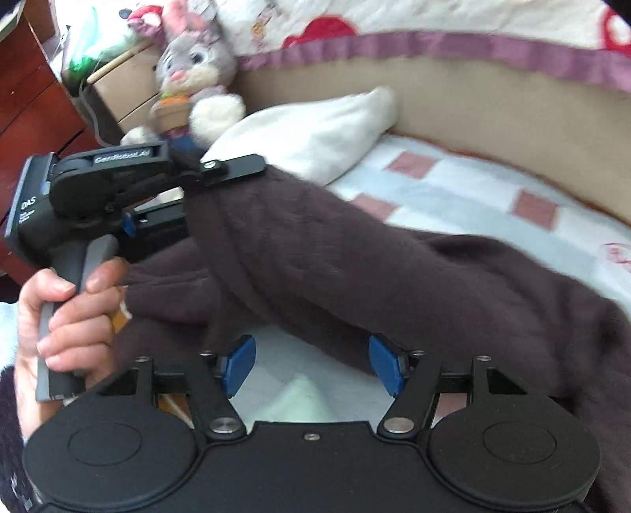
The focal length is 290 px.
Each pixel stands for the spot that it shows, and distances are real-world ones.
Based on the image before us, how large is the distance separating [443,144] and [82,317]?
0.52 meters

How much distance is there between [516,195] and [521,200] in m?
0.01

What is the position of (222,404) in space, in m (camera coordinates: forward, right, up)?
(0.063, -0.021, -0.033)

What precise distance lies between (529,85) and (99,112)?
92.1cm

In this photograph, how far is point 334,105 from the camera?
0.43 metres

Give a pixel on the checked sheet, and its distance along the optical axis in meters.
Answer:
(454,186), 0.361 meters

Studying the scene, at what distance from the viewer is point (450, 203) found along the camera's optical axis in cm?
34.4

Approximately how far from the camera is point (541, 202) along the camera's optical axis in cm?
29.9

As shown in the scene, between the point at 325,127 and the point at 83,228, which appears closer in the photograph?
the point at 83,228

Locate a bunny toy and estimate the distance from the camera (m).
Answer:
(193,71), 0.509 m

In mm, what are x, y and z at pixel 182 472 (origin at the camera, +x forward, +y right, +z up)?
(39, -22, -36)

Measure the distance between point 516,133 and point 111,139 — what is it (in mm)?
885

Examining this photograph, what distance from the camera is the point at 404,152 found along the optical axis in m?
0.43

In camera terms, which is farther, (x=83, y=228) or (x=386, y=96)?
(x=386, y=96)

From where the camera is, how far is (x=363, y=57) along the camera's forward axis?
0.40m

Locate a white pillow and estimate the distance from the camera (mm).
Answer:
(316,130), 408 mm

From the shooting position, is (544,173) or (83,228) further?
(544,173)

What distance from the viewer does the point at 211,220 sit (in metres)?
0.17

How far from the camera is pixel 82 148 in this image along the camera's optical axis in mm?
394

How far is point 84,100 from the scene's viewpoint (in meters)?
0.53
